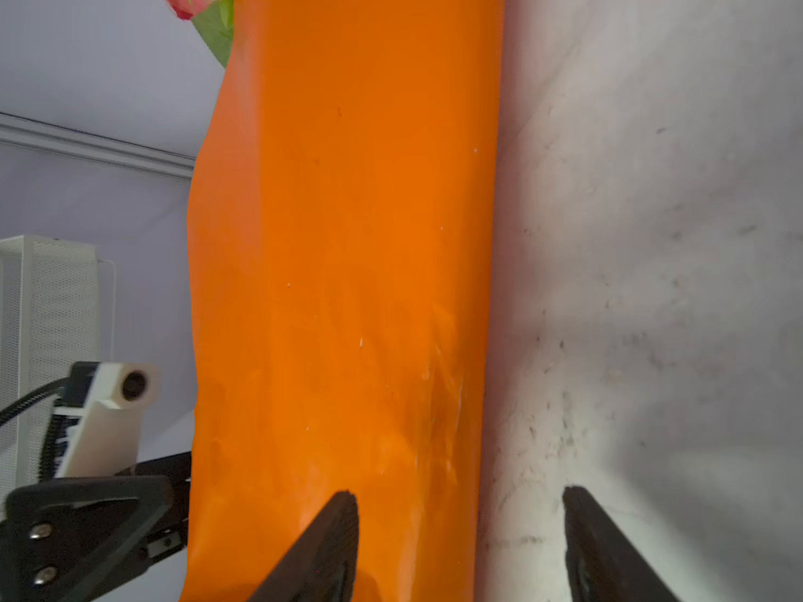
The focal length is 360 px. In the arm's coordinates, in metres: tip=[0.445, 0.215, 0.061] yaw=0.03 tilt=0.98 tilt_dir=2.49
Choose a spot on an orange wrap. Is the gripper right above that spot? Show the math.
Orange wrap: pixel (341, 195)
Where the gripper would land: (540, 469)
Gap right in the image ~ -0.054 m
Gap up in the image ~ 0.091 m
Image right, in the arm's axes = (cos(yaw), sin(yaw)) = (cos(0.03), sin(0.03)) = (1.000, 0.030)
Image up, in the arm's axes = (-sin(yaw), cos(yaw)) = (-0.030, 1.000)
Move = gap right * image right + gap up * image up = -0.054 * (1.000, 0.030) + 0.091 * (-0.030, 1.000) = (-0.057, 0.089) m
Target = tip + move = (0.445, 0.215) + (-0.057, 0.089) = (0.388, 0.304) m
Length of the move = sqrt((-0.057)**2 + 0.089**2) = 0.106 m
Lined up (within 0.02 m)? 0.106 >= 0.02, so no
